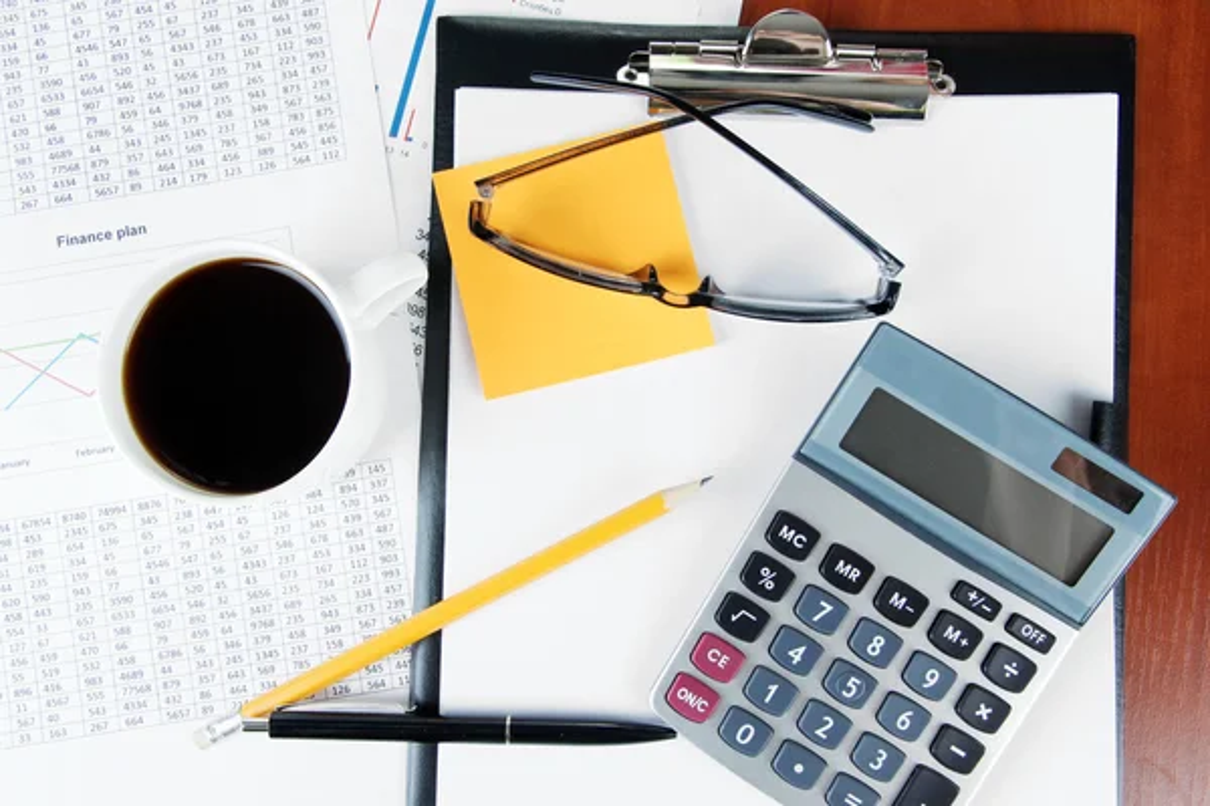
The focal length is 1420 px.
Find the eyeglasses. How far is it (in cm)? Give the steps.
Position in the image: (708, 287)
Edge pixels: (482, 178), (902, 262)
Size in pixels = √((902 - 482)² + (262 - 178)²) = 428 px
Actual size ≈ 13.5 cm
Distance from the camera = focal length × actual size / size in pixels = 1420 × 13.5 / 428 = 44.8 cm
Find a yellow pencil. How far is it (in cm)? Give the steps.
Position in the image: (450, 611)
Edge pixels: (196, 740), (708, 478)
Size in pixels = √((708 - 196)² + (740 - 478)²) = 575 px
Actual size ≈ 18.2 cm
Distance from the camera = focal length × actual size / size in pixels = 1420 × 18.2 / 575 = 44.9 cm
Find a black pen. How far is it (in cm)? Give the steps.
Position in the image: (450, 730)
Edge pixels: (245, 722), (672, 734)
Size in pixels = √((672 - 245)² + (734 - 722)²) = 427 px
Actual size ≈ 13.4 cm
Distance from the camera = focal length × actual size / size in pixels = 1420 × 13.4 / 427 = 44.6 cm
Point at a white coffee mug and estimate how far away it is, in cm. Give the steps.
Position in the image: (351, 323)
Edge pixels: (101, 399), (420, 287)
Size in pixels = √((420 - 101)² + (399 - 287)²) = 338 px
Actual size ≈ 9.7 cm
Distance from the camera = focal length × actual size / size in pixels = 1420 × 9.7 / 338 = 40.8 cm
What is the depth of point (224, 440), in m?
0.427
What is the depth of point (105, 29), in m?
0.467
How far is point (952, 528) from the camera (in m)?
0.425
